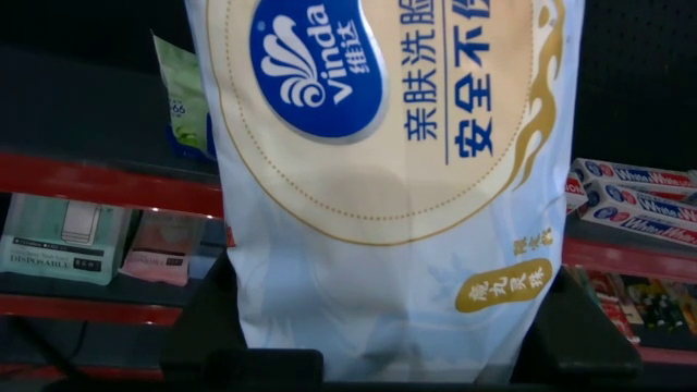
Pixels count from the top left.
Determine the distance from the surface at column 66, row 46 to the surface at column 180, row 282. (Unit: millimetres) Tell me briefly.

Around 421 mm.

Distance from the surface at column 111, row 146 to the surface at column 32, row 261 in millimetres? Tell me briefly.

Roughly 449 mm.

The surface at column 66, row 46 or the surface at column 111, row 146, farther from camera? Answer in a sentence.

The surface at column 66, row 46 is the farther one.

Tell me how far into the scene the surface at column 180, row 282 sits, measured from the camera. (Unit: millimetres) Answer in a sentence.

That's 660 mm.

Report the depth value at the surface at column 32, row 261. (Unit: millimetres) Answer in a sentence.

It's 610 mm away.

